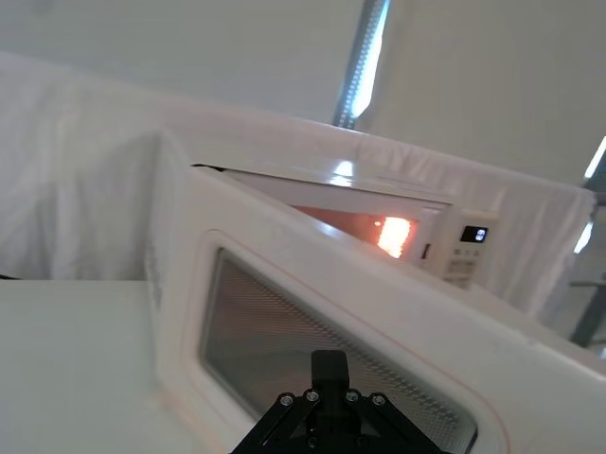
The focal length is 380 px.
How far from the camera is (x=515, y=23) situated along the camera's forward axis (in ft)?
3.578

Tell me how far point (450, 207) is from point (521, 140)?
3.304 feet

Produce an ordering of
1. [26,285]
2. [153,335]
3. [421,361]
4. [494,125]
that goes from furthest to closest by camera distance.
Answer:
[494,125] → [26,285] → [153,335] → [421,361]

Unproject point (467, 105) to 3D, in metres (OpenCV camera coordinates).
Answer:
(0.490, -0.371, 1.134)

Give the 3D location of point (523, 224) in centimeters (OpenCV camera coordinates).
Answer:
(65.8, -0.8, 113.0)

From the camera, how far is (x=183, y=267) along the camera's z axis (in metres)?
0.356

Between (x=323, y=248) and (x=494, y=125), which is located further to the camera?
(x=494, y=125)

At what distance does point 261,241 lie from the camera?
28.5 cm

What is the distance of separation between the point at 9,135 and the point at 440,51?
1003mm

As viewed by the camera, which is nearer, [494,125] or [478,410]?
[478,410]

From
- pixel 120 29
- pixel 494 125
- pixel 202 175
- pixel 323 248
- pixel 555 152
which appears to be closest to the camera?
pixel 323 248

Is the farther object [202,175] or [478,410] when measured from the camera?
[202,175]

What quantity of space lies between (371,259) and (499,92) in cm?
117.9

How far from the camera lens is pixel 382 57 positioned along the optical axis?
3.173 feet

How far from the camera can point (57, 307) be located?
0.500 meters

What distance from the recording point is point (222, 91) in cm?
86.0

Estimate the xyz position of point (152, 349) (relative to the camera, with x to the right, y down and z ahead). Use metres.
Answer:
(-0.192, 0.154, 0.468)

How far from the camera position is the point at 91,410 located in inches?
14.43

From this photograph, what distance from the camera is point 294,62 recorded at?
901mm

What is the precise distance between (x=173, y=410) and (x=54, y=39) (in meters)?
0.668

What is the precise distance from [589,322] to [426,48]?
1633mm

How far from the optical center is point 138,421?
36.7cm

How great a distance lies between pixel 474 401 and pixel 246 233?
0.190m
